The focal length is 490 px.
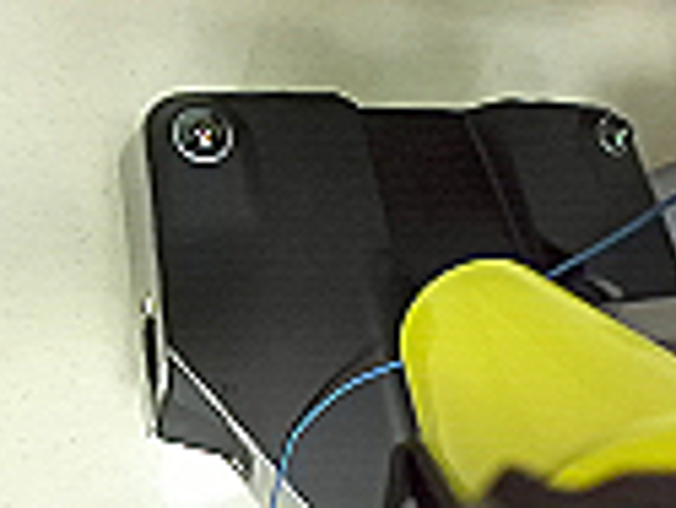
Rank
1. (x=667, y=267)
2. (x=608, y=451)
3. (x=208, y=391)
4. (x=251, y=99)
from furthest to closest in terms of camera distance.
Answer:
(x=667, y=267), (x=251, y=99), (x=208, y=391), (x=608, y=451)

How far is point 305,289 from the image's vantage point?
0.451 metres

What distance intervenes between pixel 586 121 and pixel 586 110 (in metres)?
0.017

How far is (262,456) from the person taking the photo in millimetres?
398

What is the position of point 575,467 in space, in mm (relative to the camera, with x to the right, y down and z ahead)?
(72, 65, 146)

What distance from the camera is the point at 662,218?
2.116ft

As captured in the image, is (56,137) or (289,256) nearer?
(289,256)

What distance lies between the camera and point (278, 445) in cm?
40.1

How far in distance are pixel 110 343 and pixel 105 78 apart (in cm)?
39.2

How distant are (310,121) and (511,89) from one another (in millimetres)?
662

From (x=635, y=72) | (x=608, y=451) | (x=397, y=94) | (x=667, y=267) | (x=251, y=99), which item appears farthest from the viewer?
(x=635, y=72)

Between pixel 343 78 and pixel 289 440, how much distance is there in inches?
26.52

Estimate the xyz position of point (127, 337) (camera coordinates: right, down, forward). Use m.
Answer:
(-0.290, 0.116, 0.683)

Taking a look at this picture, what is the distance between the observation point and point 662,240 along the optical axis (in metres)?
0.637

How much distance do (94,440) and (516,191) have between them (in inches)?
24.65

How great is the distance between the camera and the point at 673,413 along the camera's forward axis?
5.98 inches

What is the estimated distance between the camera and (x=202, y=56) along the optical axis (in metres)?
0.798

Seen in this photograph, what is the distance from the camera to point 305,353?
0.432 metres

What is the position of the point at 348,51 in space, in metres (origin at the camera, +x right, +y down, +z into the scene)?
(0.020, -0.371, 0.895)

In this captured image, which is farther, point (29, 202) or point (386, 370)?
point (29, 202)

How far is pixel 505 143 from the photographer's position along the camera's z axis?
0.598m

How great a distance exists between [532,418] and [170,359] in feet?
1.024

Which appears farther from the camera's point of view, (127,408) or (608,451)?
(127,408)
